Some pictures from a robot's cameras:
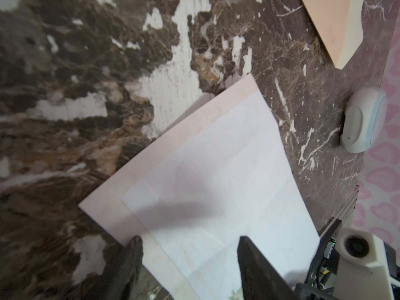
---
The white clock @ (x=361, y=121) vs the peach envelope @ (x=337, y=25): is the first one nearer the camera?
no

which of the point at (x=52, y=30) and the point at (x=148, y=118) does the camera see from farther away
the point at (x=148, y=118)

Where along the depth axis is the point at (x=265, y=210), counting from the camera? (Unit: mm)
approximately 184 millimeters

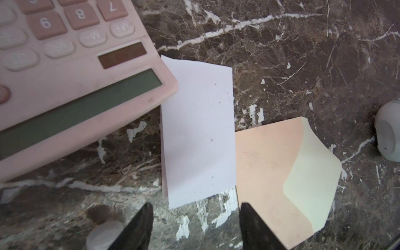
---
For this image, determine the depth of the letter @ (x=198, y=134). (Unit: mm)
approximately 153 millimeters

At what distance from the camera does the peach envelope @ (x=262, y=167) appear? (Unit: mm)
approximately 192 millimeters

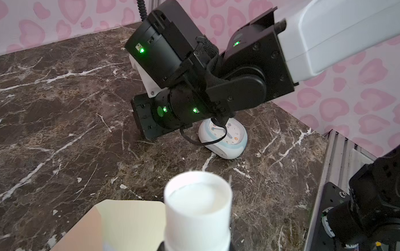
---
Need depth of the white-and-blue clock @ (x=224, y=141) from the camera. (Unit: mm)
approximately 390 millimeters

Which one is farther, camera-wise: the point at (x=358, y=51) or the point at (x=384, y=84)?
the point at (x=384, y=84)

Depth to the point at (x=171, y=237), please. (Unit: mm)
approximately 62 millimeters

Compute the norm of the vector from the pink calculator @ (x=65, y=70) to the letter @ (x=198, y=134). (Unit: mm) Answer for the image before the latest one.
approximately 111 millimeters

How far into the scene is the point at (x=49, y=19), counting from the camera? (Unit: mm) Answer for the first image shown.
approximately 55 millimeters

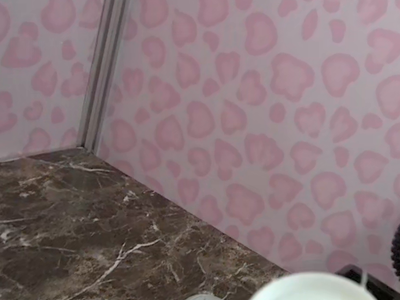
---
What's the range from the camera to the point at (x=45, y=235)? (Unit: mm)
approximately 636 millimeters

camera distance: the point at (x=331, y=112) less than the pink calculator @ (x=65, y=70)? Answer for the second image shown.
no

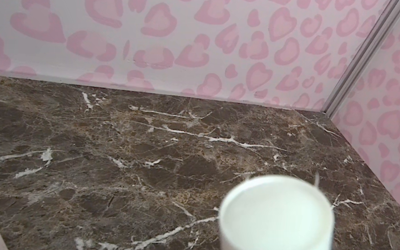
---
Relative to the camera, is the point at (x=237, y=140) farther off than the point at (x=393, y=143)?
no

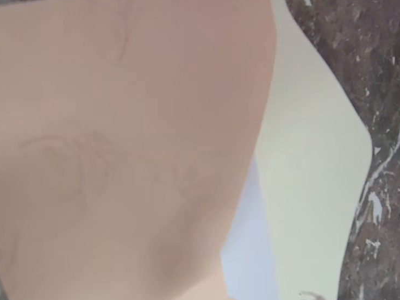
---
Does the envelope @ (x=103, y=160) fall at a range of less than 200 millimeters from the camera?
yes

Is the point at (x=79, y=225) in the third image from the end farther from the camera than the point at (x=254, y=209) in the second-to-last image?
yes

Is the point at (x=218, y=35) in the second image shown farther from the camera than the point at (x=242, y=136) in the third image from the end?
no

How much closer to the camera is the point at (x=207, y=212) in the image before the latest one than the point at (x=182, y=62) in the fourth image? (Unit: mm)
393 millimeters

